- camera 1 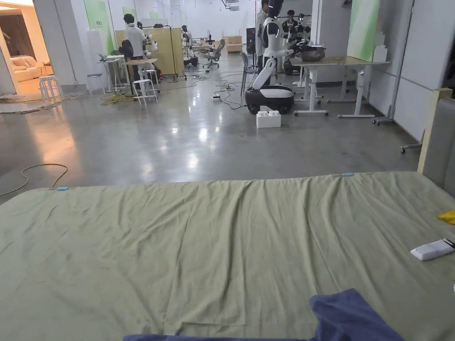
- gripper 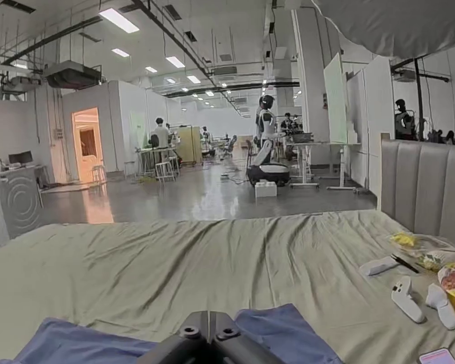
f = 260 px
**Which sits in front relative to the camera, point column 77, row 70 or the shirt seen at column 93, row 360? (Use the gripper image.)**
shirt seen at column 93, row 360

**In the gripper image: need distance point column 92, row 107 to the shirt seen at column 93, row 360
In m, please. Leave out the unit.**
7.94

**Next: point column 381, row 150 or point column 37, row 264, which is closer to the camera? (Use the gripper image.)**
point column 37, row 264

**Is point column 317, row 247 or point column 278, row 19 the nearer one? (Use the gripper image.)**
point column 317, row 247

